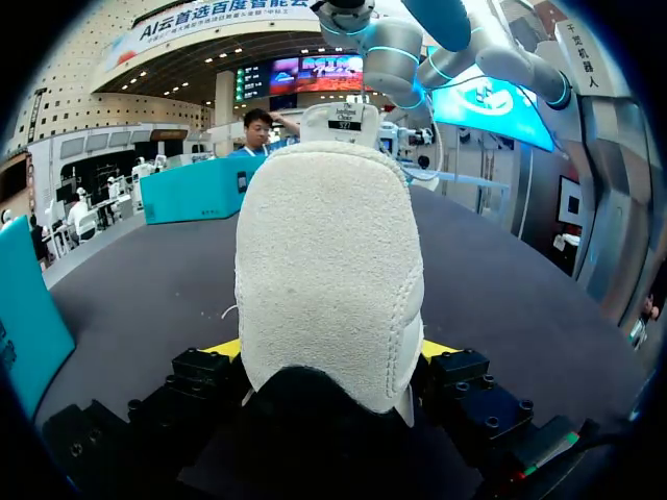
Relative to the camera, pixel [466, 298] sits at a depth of nineteen centimetres.
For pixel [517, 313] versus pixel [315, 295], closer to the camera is pixel [315, 295].
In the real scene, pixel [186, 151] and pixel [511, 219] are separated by seven hundred thirty-three centimetres, point to point.
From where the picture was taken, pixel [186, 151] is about four hundred ninety-one centimetres away.
